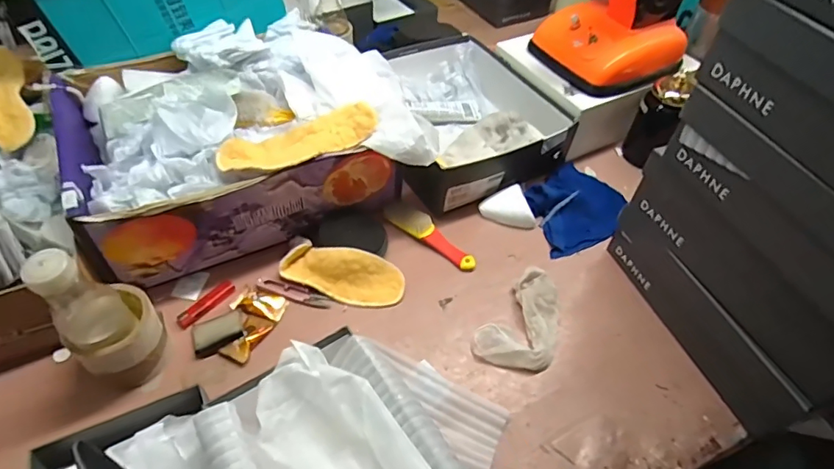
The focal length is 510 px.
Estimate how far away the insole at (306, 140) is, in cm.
64.1
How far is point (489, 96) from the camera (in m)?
0.81
